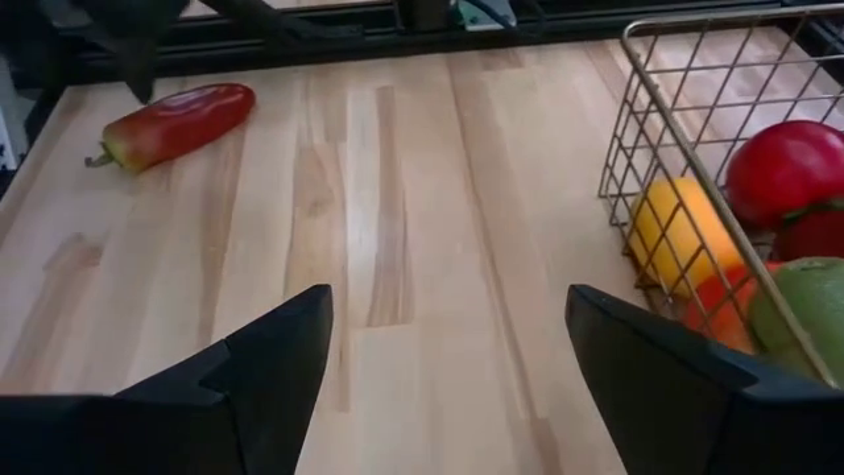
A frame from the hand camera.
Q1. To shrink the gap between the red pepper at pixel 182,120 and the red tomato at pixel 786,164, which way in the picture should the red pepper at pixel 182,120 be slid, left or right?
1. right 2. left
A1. 1

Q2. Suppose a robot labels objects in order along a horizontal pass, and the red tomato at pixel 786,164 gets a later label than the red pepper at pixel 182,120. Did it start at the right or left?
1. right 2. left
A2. 2

